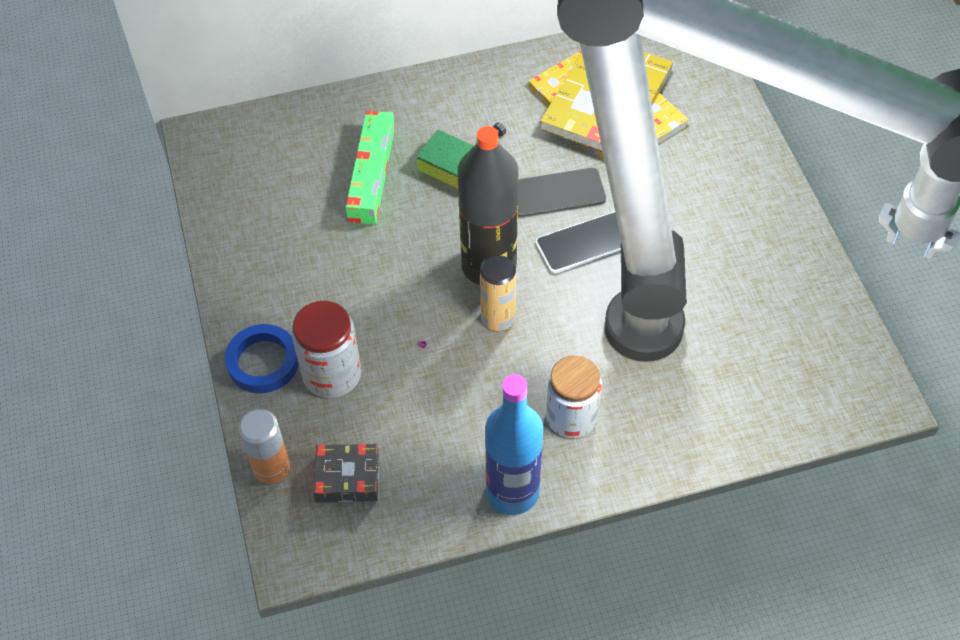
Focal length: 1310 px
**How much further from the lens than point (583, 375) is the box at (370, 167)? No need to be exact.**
That's about 0.3 metres.

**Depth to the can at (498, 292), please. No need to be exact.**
I'd estimate 1.9 metres.

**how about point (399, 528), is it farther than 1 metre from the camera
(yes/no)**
Yes

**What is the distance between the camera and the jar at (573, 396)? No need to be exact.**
I'd say 1.8 metres.

